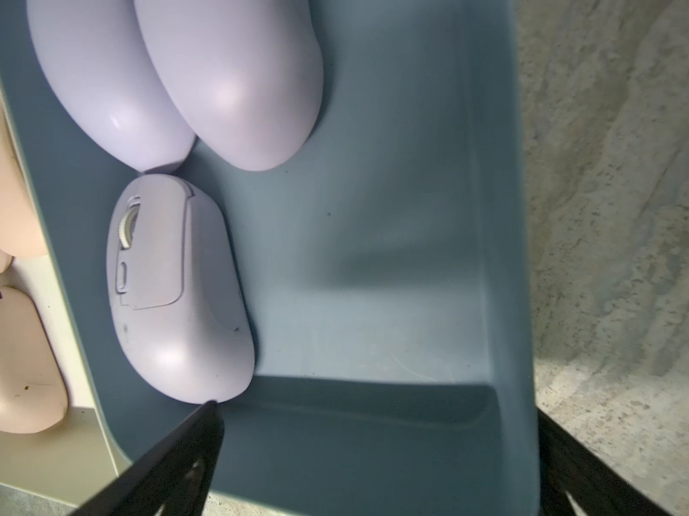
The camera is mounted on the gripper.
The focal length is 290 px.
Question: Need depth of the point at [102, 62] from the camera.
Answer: Roughly 11.2cm.

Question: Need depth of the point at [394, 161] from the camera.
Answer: Roughly 11.2cm.

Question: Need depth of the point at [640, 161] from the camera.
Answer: Roughly 8.7cm.

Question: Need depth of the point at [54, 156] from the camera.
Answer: Roughly 13.2cm.

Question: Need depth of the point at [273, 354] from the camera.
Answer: Roughly 15.7cm.

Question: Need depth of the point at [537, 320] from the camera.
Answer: Roughly 10.8cm.

